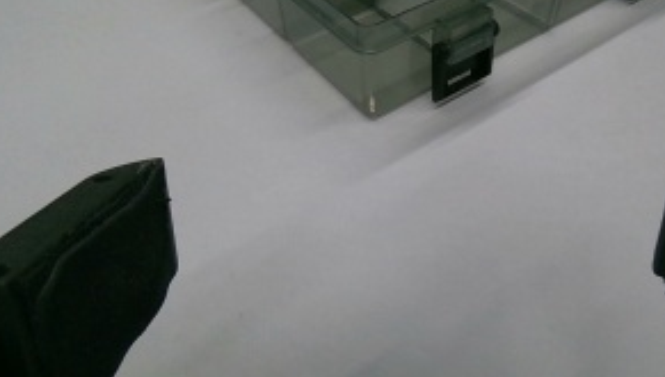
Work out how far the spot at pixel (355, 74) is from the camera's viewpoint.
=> About 17.6 cm
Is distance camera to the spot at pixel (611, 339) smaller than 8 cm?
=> No
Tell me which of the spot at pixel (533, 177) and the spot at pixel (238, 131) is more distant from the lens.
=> The spot at pixel (238, 131)
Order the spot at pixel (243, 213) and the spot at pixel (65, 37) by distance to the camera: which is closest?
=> The spot at pixel (243, 213)
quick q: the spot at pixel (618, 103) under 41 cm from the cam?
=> Yes
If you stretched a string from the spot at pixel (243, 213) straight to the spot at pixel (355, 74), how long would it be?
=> About 6.2 cm
